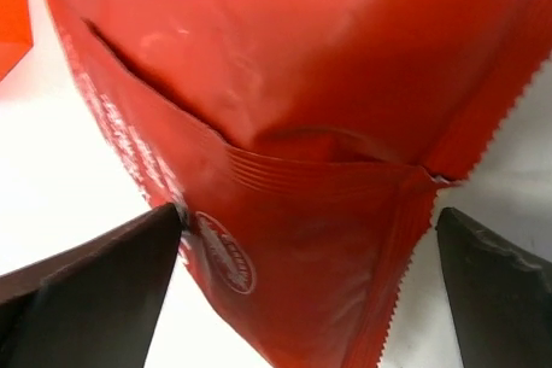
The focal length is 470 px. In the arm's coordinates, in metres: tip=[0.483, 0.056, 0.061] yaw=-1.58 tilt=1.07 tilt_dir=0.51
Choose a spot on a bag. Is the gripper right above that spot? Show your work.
Bag: at (301, 48)
Where the gripper would land: (308, 217)
Gap right in the image ≈ 0.045 m
Gap up in the image ≈ 0.039 m
Image right, in the arm's axes = (cos(yaw), sin(yaw)) = (cos(-1.58), sin(-1.58)) = (-0.009, -1.000)
Image up, in the arm's axes = (-sin(yaw), cos(yaw)) = (1.000, -0.009)
Move = gap right × image right + gap up × image up = 0.045 × (-0.009, -1.000) + 0.039 × (1.000, -0.009) = (0.039, -0.045) m
Target = tip + move = (0.483, 0.056) + (0.039, -0.045) = (0.522, 0.011) m
Length of the move = √(0.039² + (-0.045)²) = 0.060 m
Lined up (within 0.02 m)? 0.060 ≥ 0.02, so no
